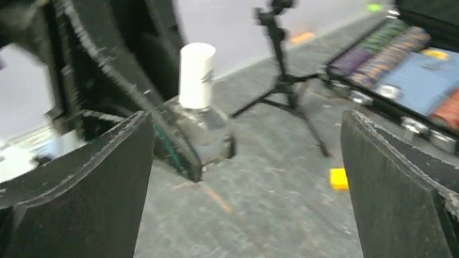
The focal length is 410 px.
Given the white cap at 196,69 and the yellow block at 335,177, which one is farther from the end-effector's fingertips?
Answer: the yellow block
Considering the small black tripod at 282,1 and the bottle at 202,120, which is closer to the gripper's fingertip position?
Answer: the bottle
